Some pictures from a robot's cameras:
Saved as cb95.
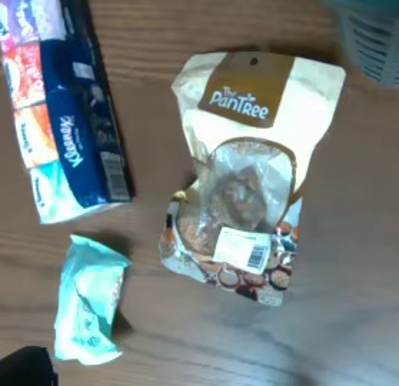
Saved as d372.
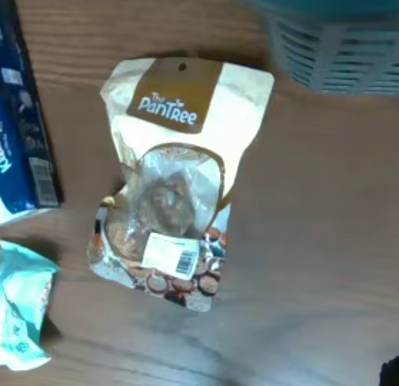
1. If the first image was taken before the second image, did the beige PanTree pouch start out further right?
yes
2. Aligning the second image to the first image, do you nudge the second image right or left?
right
